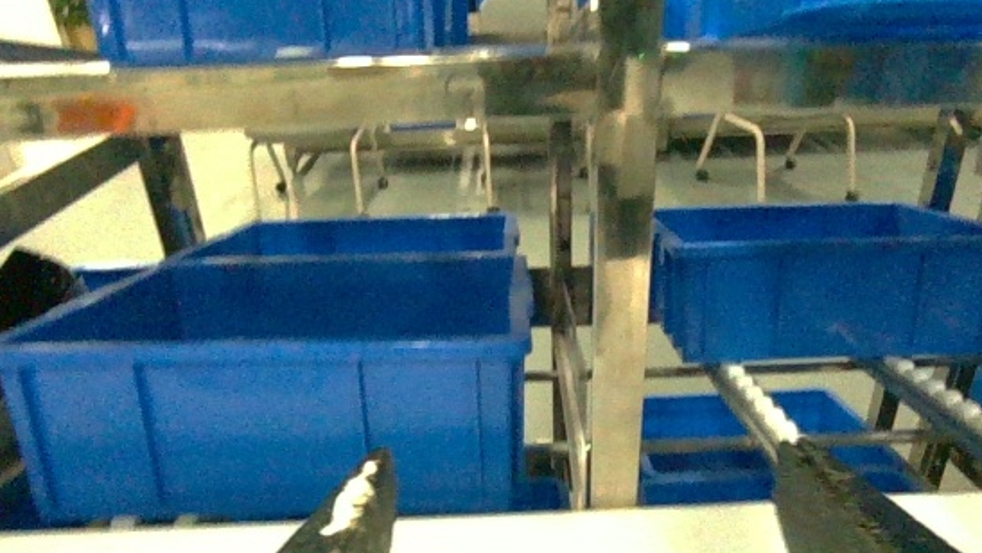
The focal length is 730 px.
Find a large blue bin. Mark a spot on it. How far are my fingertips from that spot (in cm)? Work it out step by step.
Where the fingertips would meet: pixel (593, 465), depth ≈ 10.0 cm
Large blue bin: pixel (397, 367), depth ≈ 61.0 cm
Ahead = object depth − fingertip depth = 61.0 − 10.0 = 51.0 cm
Right of the fingertips ≈ -12.1 cm
Down from the fingertips ≈ 3.2 cm
Straight-line distance = √(ahead² + right² + down²) = √(51.0² + (-12.1)² + 3.2²) = 52.5 cm
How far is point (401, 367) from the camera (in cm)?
61.0
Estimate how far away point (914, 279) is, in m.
0.976
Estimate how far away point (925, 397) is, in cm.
90.6
